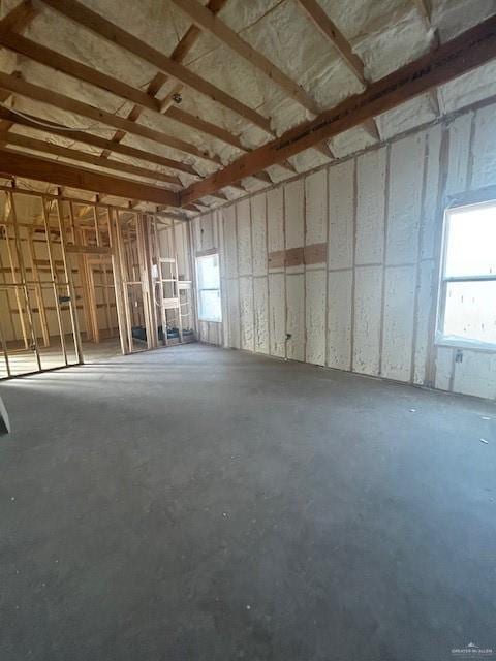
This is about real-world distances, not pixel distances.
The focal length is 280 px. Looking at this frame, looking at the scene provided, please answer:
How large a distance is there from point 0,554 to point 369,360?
3942mm

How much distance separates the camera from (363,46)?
2.48 meters

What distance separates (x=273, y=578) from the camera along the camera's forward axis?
1.22 m

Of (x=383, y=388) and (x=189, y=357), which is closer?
(x=383, y=388)

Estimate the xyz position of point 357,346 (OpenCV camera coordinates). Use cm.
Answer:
(158, 23, 401)

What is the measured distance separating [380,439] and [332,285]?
97.3 inches

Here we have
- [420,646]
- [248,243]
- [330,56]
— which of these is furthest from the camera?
[248,243]

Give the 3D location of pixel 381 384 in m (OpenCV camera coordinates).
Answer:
(1.75, 0.71, 3.61)

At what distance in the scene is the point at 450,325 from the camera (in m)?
3.24

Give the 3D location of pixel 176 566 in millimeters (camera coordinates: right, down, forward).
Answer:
(-334, 1097, 1284)

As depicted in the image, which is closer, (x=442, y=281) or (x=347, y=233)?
(x=442, y=281)

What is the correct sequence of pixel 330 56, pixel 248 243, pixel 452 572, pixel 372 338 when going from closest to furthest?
pixel 452 572 → pixel 330 56 → pixel 372 338 → pixel 248 243

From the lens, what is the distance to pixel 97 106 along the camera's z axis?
10.8ft

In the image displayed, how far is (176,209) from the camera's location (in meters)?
6.39

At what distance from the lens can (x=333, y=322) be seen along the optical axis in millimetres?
4254

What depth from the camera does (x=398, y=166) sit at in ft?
11.0

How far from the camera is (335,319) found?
4.22m

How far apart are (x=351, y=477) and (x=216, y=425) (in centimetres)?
127

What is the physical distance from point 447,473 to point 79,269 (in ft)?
28.6

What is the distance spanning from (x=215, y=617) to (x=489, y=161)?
415cm

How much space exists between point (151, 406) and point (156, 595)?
212 cm

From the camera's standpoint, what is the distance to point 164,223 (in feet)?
23.0

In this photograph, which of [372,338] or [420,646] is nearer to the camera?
[420,646]
